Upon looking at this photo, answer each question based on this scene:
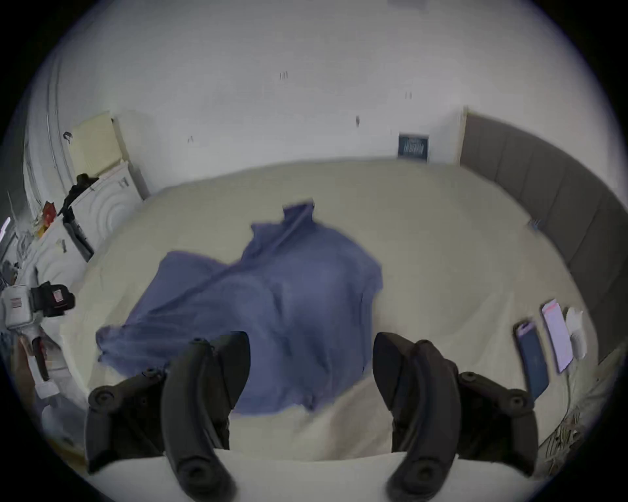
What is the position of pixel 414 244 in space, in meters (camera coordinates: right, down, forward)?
(0.209, -0.015, 0.349)

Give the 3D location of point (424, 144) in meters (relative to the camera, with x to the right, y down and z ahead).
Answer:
(0.599, -0.579, 0.786)

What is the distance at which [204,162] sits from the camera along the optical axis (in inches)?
37.02

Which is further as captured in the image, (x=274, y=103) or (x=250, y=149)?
(x=250, y=149)

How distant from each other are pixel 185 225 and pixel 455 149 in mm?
1362

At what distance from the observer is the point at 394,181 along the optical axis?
0.588m

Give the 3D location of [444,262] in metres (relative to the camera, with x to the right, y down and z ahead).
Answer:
(0.251, 0.021, 0.303)

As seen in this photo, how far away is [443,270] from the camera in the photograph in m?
0.292

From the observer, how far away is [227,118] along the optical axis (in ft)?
2.518

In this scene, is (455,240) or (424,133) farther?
(424,133)

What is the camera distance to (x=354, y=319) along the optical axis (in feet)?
0.782

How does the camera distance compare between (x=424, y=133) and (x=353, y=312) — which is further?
(x=424, y=133)

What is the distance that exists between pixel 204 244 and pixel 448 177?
899 millimetres

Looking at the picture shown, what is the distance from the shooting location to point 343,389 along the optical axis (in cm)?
18.6

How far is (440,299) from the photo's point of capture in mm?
253

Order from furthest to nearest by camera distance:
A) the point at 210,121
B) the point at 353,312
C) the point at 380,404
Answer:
1. the point at 210,121
2. the point at 353,312
3. the point at 380,404

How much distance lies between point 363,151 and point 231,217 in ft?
2.458

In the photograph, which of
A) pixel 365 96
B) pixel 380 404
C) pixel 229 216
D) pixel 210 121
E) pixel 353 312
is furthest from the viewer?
pixel 210 121

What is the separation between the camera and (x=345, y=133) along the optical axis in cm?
81.3

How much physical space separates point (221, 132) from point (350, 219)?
927 millimetres

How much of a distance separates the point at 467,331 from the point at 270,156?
3.530 feet

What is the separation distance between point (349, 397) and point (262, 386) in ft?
0.359

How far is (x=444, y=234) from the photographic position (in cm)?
35.7
